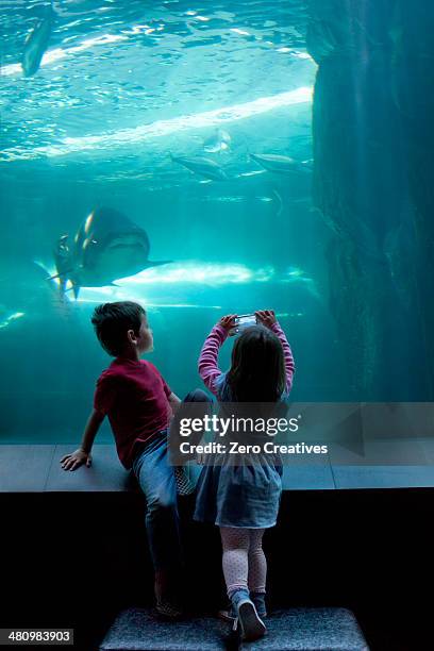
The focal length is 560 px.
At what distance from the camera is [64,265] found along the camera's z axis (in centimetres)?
616

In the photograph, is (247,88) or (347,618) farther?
(247,88)

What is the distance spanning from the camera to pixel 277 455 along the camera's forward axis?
1.72 m

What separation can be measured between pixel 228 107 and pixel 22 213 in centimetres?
423

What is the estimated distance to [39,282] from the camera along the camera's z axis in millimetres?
9336

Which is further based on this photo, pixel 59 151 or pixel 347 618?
pixel 59 151

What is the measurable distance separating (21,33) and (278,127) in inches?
176

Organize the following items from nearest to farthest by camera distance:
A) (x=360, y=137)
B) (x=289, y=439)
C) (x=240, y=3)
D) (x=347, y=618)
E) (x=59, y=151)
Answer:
(x=347, y=618), (x=289, y=439), (x=360, y=137), (x=240, y=3), (x=59, y=151)

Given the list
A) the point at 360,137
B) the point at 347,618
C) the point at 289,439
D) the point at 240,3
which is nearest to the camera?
the point at 347,618

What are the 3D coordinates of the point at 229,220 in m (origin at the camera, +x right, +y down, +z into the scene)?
(0.28, -2.43, 12.89)

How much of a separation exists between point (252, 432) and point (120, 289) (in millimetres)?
7281

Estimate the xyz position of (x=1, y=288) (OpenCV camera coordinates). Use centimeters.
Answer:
(-336, -57, 866)

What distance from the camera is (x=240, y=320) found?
6.44 ft

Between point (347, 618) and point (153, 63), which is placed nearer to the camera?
point (347, 618)

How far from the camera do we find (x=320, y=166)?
7.14m

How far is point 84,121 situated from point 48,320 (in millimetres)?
3494

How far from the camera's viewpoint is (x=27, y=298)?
920 centimetres

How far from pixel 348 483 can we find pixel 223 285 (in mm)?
9172

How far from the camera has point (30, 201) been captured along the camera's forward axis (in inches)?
419

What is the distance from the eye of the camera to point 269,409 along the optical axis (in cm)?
172

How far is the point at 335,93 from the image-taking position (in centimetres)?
697

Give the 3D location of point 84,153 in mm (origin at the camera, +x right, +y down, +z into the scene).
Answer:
(-2379, -3086, 9992)

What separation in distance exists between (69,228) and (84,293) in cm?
156
